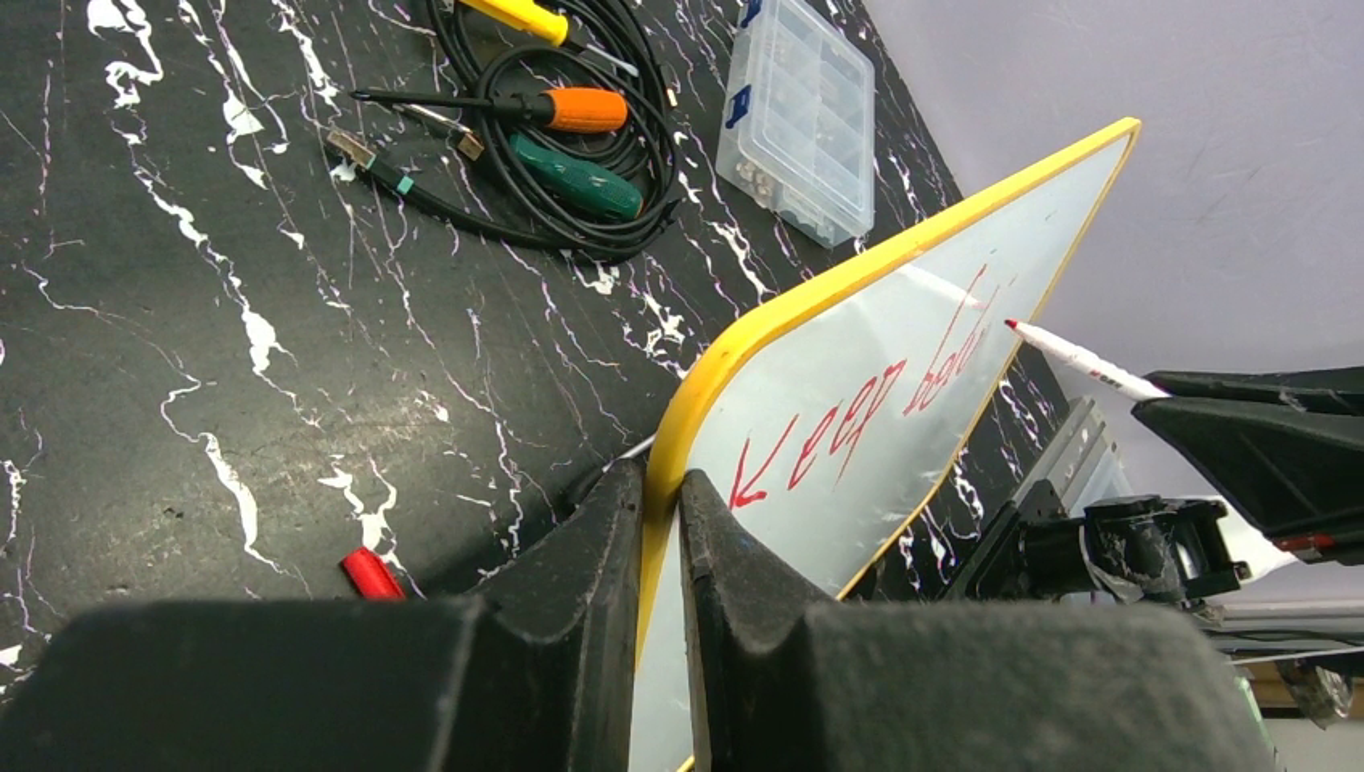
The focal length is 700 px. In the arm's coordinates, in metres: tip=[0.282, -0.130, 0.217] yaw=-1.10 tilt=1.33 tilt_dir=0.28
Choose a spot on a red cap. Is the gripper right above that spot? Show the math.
Red cap: pixel (362, 563)
Going straight down, the gripper lands at: (658, 475)
Offset right in the image ≈ -0.009 m
Offset up in the image ≈ 0.004 m
Image right, in the arm's axes = (cos(yaw), sin(yaw)) = (cos(-1.10), sin(-1.10)) = (0.454, -0.891)
Image up, in the arm's axes = (-sin(yaw), cos(yaw)) = (0.891, 0.454)
Move = offset right × image right + offset up × image up = -0.009 × (0.454, -0.891) + 0.004 × (0.891, 0.454) = (-0.001, 0.010) m
Goal = tip + move = (0.282, -0.130) + (-0.001, 0.010) = (0.281, -0.120) m
Distance to move = √((-0.001)² + 0.010²) = 0.010 m
Lined up (within 0.02 m)? 0.010 < 0.02, so yes
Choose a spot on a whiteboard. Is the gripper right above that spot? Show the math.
Whiteboard: pixel (835, 393)
Going straight down, the gripper lands at: (658, 475)
Offset right in the image ≈ 0.058 m
Offset up in the image ≈ 0.032 m
Image right, in the arm's axes = (cos(yaw), sin(yaw)) = (cos(-1.10), sin(-1.10)) = (0.454, -0.891)
Image up, in the arm's axes = (-sin(yaw), cos(yaw)) = (0.891, 0.454)
Move = offset right × image right + offset up × image up = 0.058 × (0.454, -0.891) + 0.032 × (0.891, 0.454) = (0.055, -0.037) m
Goal = tip + move = (0.282, -0.130) + (0.055, -0.037) = (0.337, -0.167) m
Distance to move = √(0.055² + (-0.037)²) = 0.066 m
Lined up (within 0.02 m)? 0.066 ≥ 0.02, so no
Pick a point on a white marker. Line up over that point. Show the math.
White marker: pixel (1134, 386)
Going straight down, the gripper lands at: (658, 475)
Offset right in the image ≈ 0.251 m
Offset up in the image ≈ 0.079 m
Image right, in the arm's axes = (cos(yaw), sin(yaw)) = (cos(-1.10), sin(-1.10)) = (0.454, -0.891)
Image up, in the arm's axes = (-sin(yaw), cos(yaw)) = (0.891, 0.454)
Move = offset right × image right + offset up × image up = 0.251 × (0.454, -0.891) + 0.079 × (0.891, 0.454) = (0.184, -0.188) m
Goal = tip + move = (0.282, -0.130) + (0.184, -0.188) = (0.466, -0.318) m
Distance to move = √(0.184² + (-0.188)²) = 0.263 m
Lined up before moving (within 0.02 m)? 0.263 ≥ 0.02, so no
